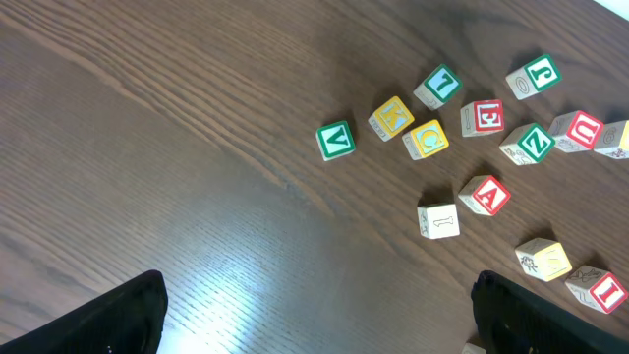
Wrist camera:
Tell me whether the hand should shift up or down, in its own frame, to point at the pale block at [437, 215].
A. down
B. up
A.
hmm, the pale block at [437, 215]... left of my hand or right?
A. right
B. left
A.
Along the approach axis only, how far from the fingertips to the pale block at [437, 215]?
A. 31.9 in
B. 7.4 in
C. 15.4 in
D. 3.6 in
B.
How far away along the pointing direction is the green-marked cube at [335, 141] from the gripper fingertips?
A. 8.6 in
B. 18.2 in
A.
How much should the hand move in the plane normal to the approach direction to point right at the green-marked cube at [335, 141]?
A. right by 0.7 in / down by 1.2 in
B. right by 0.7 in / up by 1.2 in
A.
